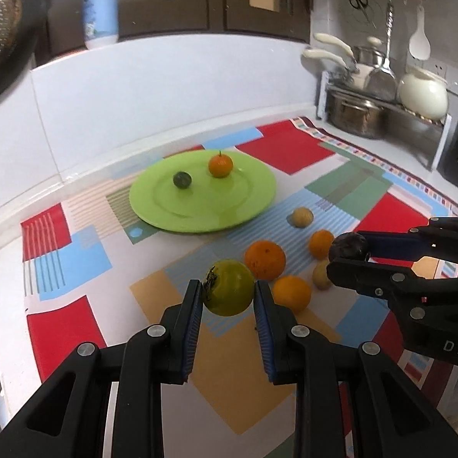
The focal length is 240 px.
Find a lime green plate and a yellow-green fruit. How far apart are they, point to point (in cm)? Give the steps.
Lime green plate: pixel (214, 204), depth: about 33.3 cm
Yellow-green fruit: pixel (229, 282), depth: about 11.1 cm
Gap in the image plane: about 6.2 cm
Depth gap = 33.3 - 11.1 = 22.2 cm
Straight-line distance = sqrt(gap in the image plane^2 + depth gap^2) = sqrt(6.2^2 + 22.2^2) = 23.0 cm
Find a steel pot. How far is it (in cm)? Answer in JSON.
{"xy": [353, 115], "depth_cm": 54.9}
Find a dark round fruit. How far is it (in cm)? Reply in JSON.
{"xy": [349, 245], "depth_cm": 13.6}
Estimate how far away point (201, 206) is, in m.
0.33
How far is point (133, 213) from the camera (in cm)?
32.7
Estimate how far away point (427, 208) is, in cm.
33.1
